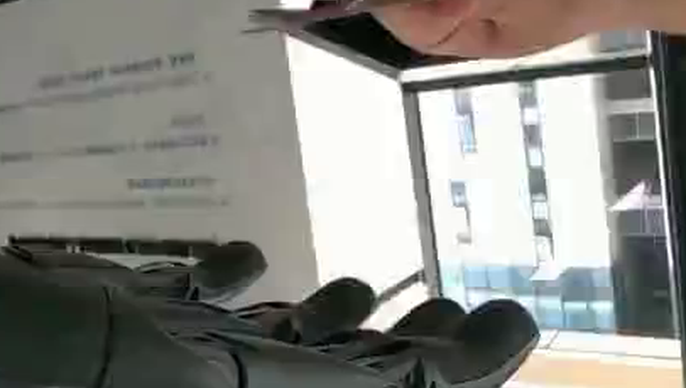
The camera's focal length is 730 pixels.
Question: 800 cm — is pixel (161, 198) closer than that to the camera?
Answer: yes

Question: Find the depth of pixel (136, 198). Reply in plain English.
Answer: About 368 cm from the camera.

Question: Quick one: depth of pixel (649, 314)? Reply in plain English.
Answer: The depth is 356 cm.

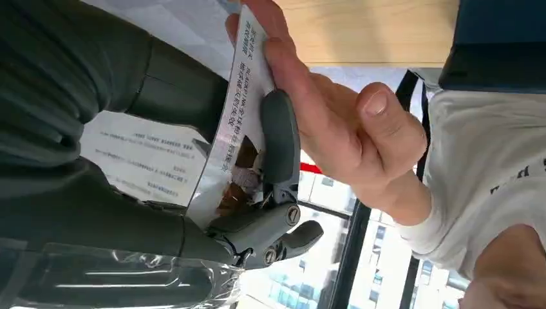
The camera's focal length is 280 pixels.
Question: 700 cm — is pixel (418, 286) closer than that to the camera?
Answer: yes

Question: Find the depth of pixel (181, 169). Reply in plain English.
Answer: About 340 cm from the camera.

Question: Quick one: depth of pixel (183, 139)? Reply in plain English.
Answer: The depth is 347 cm.

